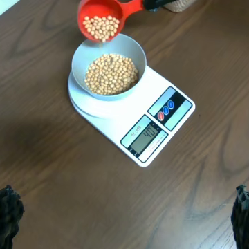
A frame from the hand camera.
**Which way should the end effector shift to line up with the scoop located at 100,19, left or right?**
left

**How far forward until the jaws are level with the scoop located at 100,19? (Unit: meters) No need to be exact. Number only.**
0.28

